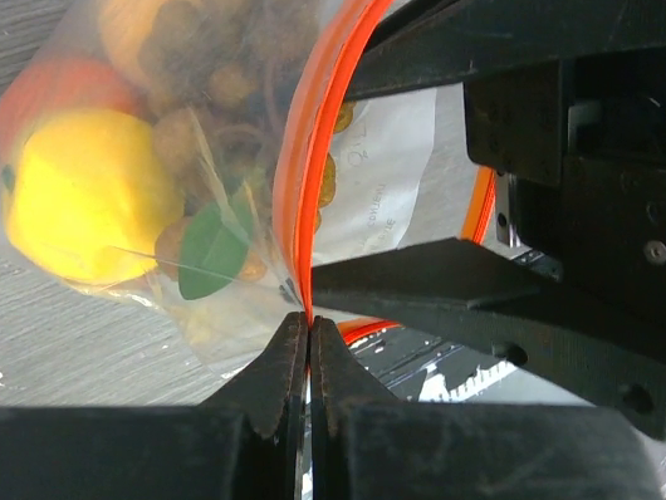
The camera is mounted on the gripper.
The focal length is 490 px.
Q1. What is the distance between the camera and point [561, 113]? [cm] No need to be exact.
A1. 14 cm

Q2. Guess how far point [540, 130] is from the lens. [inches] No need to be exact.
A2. 6 in

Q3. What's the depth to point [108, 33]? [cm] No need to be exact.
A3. 29 cm

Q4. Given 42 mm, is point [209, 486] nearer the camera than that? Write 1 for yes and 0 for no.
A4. 1

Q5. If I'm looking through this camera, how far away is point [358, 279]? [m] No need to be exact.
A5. 0.17 m

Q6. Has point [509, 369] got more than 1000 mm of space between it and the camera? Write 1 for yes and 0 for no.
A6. 0

